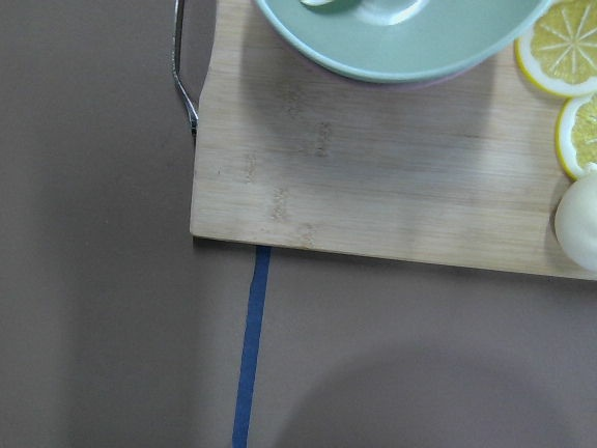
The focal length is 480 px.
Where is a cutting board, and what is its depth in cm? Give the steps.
Position in the image: (317, 160)
Opposite edges: (200, 116), (555, 156)
Span in pixels = √((555 - 200)² + (156 - 116)²) = 357 px
Physical span ≈ 19.9 cm
Depth = focal length · physical span / span in pixels = 480 · 19.9 / 357 = 26.8 cm
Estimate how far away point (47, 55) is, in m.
0.284
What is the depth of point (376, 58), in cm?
21.8
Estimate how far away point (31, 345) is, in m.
0.307
